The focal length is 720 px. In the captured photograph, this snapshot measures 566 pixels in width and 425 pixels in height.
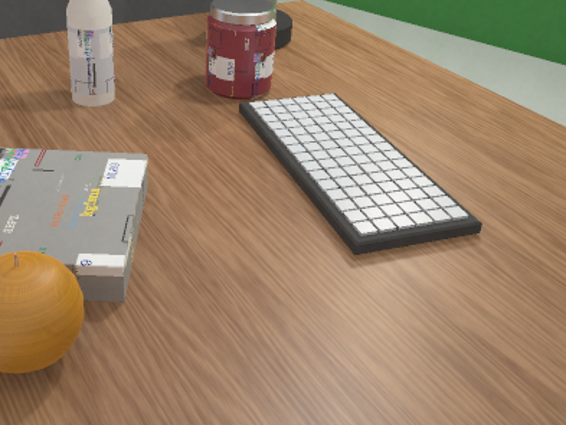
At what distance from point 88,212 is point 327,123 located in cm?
33.0

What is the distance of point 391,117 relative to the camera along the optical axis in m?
0.89

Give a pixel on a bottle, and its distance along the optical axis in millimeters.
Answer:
(90, 39), 803 millimeters

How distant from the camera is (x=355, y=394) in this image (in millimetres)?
506

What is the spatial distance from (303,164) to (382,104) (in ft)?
0.76

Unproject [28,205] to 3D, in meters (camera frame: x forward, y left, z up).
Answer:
(0.597, 0.217, 0.006)

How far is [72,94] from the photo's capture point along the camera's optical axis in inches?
33.57

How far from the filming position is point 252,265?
615 millimetres

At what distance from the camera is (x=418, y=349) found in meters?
0.55

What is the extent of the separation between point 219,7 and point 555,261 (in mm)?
468

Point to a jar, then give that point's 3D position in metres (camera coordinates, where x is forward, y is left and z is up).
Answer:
(239, 46), at (0.854, 0.052, 0.200)

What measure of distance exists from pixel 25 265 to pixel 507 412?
33.7 cm

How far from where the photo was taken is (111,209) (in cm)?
60.3

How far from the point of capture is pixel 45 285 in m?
0.46

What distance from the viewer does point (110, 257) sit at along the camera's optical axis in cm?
54.8

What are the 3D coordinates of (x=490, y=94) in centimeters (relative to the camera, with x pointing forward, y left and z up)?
(97.4, -27.6, 15.8)

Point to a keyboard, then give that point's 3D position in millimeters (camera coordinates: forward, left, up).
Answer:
(356, 175), at (729, -74, 38)
